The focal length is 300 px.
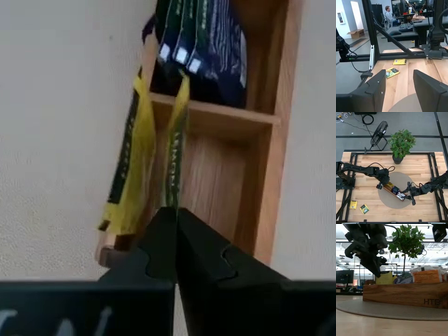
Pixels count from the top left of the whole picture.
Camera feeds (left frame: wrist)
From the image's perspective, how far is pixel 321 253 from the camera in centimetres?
18.8

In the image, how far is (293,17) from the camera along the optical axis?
16.5 cm

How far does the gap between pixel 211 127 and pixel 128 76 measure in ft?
0.24

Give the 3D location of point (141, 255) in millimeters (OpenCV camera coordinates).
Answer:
(-6, 20, 69)

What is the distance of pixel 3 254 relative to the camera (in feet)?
0.59

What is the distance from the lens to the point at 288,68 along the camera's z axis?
0.521 feet

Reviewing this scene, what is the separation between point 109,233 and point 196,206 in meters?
0.07

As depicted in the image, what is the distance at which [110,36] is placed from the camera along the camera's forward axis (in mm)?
212

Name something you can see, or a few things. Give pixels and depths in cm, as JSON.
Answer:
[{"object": "wooden tray", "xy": [277, 149], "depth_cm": 15.0}, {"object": "yellow tea sachet", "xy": [175, 153], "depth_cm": 11.9}]

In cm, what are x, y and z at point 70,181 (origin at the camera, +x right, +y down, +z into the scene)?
(-6.3, 0.9, 19.1)

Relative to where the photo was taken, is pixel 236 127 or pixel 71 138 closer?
pixel 236 127

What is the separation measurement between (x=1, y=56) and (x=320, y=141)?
225mm

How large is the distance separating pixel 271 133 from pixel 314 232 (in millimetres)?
79

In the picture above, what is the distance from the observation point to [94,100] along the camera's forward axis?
202 mm

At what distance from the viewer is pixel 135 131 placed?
4.82 inches

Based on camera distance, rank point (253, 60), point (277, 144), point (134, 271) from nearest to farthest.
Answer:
point (134, 271) → point (277, 144) → point (253, 60)

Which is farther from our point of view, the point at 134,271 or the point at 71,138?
the point at 71,138

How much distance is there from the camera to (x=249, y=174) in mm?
175
